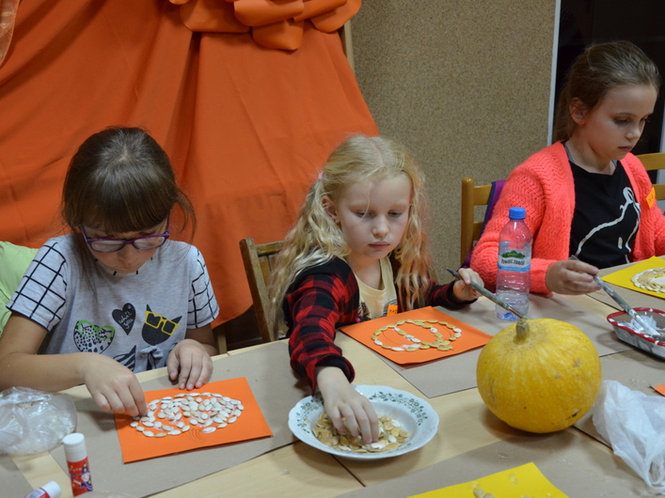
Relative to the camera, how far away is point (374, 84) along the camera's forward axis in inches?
106

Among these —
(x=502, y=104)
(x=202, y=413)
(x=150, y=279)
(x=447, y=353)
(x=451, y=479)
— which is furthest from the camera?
(x=502, y=104)

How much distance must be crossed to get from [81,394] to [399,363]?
53 cm

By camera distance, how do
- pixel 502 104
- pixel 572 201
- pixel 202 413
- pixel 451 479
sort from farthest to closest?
pixel 502 104 → pixel 572 201 → pixel 202 413 → pixel 451 479

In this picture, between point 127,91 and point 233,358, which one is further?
point 127,91

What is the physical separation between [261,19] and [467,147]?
1.31m

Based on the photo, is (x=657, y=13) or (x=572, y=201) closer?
(x=572, y=201)

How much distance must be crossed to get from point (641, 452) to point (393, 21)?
219 cm

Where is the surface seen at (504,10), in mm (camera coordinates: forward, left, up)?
(2891, -775, 1073)

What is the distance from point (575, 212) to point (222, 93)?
44.6 inches

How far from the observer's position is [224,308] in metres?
2.08

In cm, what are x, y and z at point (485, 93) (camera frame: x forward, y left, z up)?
(296, -70, 72)

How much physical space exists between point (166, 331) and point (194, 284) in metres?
0.12

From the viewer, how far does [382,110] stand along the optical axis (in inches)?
108

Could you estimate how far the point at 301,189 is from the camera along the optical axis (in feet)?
6.89

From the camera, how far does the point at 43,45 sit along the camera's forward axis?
1841 mm

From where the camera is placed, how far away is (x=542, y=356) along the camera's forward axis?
88 cm

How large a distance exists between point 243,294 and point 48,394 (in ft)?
3.50

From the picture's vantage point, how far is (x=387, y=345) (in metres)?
1.22

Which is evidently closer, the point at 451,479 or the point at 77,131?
the point at 451,479

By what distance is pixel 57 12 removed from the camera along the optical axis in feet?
6.09

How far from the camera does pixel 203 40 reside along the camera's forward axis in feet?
6.68

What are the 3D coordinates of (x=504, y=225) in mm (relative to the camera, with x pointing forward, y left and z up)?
(1688, -452, 63)
